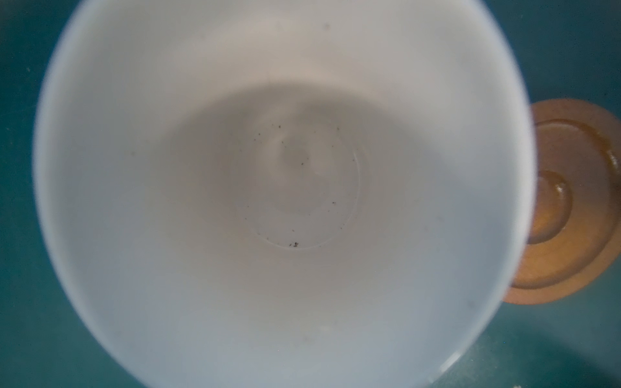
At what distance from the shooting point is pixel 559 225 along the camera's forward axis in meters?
0.126

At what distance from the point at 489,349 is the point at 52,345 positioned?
0.302 meters

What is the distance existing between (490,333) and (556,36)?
0.166 meters

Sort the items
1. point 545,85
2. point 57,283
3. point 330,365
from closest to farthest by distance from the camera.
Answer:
point 330,365 → point 545,85 → point 57,283

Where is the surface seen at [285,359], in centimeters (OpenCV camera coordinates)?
(-0.6, 4.0, 6.4)

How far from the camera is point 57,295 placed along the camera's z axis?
0.143 metres

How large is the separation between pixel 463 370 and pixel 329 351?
0.492 ft

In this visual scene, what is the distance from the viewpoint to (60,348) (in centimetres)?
15.0

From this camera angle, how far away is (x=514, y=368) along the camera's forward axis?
0.496 feet

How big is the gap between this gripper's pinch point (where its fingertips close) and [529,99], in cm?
16.9

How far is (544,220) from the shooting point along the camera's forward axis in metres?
0.125

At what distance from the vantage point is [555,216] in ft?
0.409

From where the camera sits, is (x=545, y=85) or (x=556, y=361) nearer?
(x=545, y=85)

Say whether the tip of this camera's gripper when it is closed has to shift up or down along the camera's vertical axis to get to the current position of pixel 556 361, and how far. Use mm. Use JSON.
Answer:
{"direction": "down", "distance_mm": 44}

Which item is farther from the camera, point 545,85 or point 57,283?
point 57,283

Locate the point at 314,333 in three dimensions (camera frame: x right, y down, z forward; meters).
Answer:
(0.003, 0.036, 0.070)

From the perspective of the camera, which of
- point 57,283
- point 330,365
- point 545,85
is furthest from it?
point 57,283

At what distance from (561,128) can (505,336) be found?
12.4 cm

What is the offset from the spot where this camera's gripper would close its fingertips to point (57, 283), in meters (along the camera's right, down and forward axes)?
(-0.162, -0.009, 0.048)

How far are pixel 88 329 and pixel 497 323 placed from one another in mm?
277

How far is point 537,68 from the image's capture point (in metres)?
0.118

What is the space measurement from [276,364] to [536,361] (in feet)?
0.647

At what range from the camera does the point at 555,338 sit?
0.147 meters

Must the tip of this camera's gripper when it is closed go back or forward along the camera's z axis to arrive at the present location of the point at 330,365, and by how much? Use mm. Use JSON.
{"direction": "back", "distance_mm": 34}

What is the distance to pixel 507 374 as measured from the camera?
152 mm

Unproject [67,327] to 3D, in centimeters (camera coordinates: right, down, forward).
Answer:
(-16.3, 7.1, 14.7)
